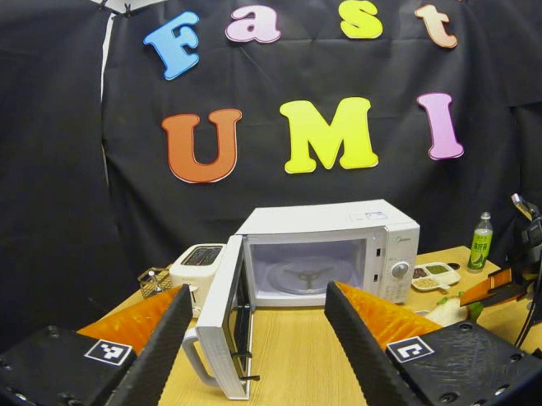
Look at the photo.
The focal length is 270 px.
How far is pixel (371, 315) from where the picture was taken? Answer: 10.8 cm
the depth at the white toaster seen at (199, 260)? Answer: 58.0 cm
Compute the depth of the white microwave oven seen at (332, 237) in camera coordinates. Answer: 49.9 cm
distance from camera to pixel (142, 357)? Answer: 6.9 cm
